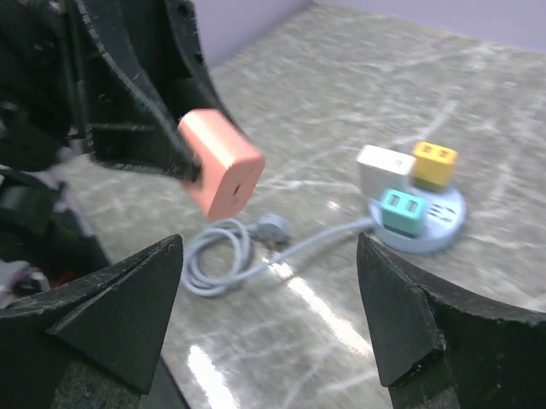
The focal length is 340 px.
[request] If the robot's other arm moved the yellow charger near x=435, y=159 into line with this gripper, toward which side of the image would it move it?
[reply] left
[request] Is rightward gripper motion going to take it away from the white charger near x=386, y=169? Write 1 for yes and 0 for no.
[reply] 0
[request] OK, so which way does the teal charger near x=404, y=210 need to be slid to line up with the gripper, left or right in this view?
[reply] left
